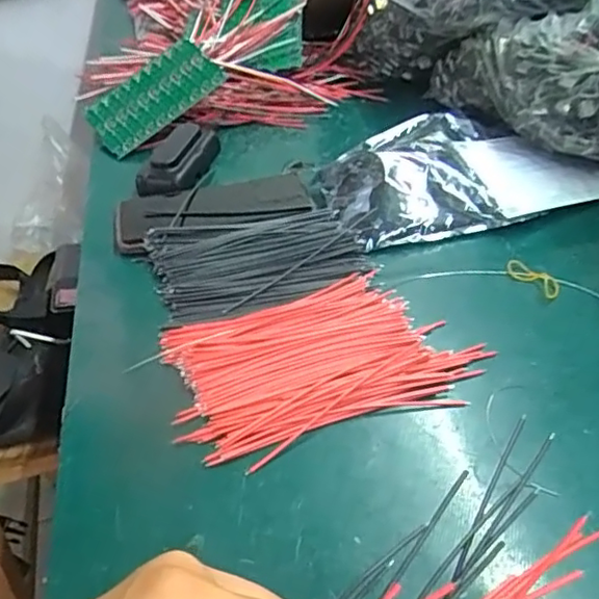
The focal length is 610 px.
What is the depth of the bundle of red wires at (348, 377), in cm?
39.4
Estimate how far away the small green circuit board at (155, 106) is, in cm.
63.2
